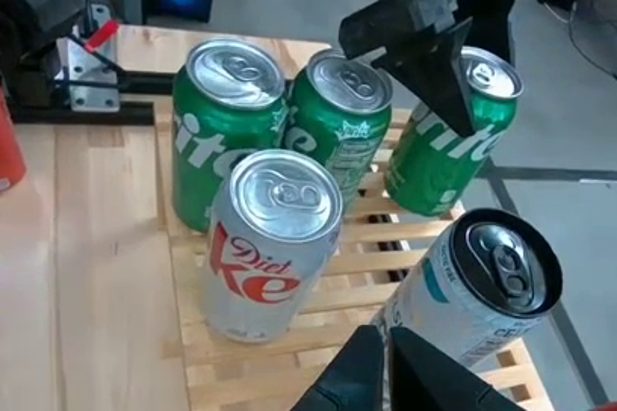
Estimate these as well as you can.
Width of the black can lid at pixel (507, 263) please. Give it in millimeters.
approx. 53 mm

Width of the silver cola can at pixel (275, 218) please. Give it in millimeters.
approx. 60 mm

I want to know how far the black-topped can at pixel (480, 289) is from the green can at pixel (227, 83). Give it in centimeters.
approx. 16.7 cm

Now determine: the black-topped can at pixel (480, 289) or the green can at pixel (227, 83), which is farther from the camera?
the green can

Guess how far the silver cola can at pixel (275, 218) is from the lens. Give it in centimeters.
approx. 22.6 cm

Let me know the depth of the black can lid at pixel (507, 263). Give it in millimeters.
approx. 207 mm

